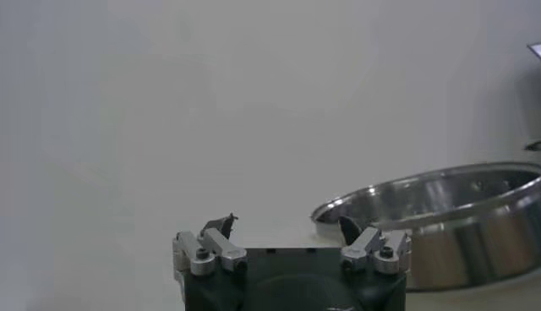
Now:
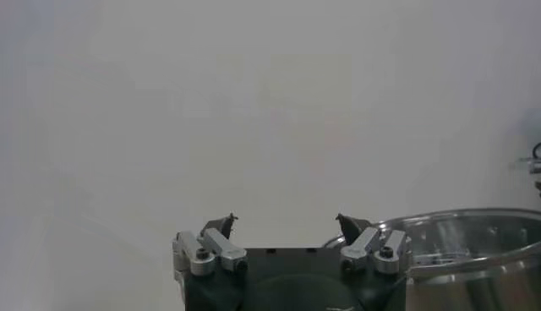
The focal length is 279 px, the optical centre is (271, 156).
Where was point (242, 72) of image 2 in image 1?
[222, 43]
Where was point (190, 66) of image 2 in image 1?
[167, 38]
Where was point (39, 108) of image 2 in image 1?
out of view
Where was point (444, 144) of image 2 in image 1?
[429, 109]
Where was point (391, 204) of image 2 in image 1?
[379, 171]
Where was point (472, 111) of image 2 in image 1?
[456, 76]
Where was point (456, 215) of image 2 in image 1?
[443, 174]
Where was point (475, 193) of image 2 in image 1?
[459, 157]
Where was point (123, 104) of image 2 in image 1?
[99, 82]
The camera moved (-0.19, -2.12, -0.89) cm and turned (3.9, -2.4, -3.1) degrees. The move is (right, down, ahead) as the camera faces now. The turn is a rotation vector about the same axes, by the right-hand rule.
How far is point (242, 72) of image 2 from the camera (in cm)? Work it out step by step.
Same point in image 1: (222, 43)
Lens distortion: small
With the camera's turn undone = (222, 43) rotated by (-3.9, 2.4, 3.1) degrees = (240, 63)
Parallax in y = 63 - 72 = -9 px, too small to triangulate
Depth by eye: about 70.6 cm
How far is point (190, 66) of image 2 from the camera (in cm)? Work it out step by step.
Same point in image 1: (167, 38)
Lens distortion: small
With the camera's turn undone = (167, 38) rotated by (-3.9, 2.4, 3.1) degrees = (188, 56)
Parallax in y = 56 - 66 = -10 px
Pixels from centre = 56 - 156 = -100 px
Depth = (focal length * move down - pixels from centre * move ahead) / parallax = (279 * (-2.12) - (-100) * (-0.89)) / (-10) = (-591.48 - 89) / (-10) = -680.48 / (-10) = 68.0 cm
